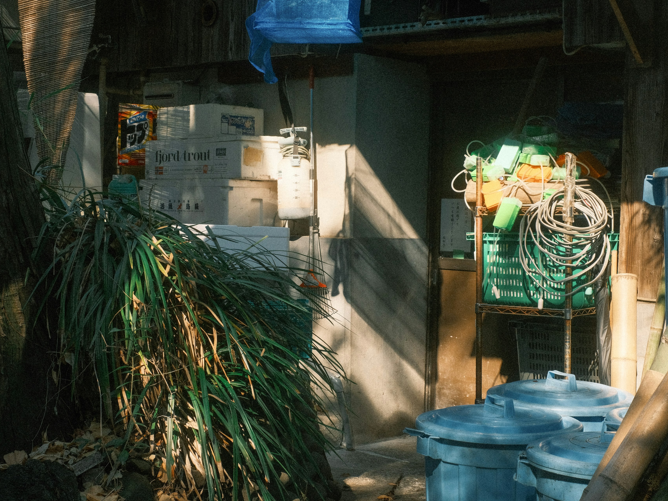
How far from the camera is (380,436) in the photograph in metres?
6.98

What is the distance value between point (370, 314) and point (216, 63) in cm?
289

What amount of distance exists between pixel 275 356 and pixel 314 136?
12.4ft

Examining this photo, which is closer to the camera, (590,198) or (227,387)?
(227,387)

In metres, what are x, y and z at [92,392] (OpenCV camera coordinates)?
(-1.14, 0.67, 3.61)

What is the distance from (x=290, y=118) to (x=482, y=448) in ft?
14.5

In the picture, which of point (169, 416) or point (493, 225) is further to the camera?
point (493, 225)

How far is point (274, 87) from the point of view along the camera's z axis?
725 centimetres

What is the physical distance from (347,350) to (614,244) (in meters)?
2.37

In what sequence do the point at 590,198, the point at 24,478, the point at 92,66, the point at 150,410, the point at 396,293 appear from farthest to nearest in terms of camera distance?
the point at 92,66, the point at 396,293, the point at 590,198, the point at 150,410, the point at 24,478

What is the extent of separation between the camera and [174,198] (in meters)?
7.10

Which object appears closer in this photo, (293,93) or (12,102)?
(12,102)

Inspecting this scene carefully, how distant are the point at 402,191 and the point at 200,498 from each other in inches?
169

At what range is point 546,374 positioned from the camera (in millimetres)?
6581

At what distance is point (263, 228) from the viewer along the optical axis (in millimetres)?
5841

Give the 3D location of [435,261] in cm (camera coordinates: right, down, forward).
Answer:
(97, 11, 733)

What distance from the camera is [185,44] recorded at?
771 cm

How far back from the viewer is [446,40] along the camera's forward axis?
6283 mm

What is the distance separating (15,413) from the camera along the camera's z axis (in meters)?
3.37

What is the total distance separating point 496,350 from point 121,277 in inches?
177

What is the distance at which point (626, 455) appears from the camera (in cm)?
224

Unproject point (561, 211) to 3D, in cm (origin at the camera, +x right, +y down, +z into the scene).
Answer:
(169, -29, 569)

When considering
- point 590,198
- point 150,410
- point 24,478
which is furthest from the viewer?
point 590,198
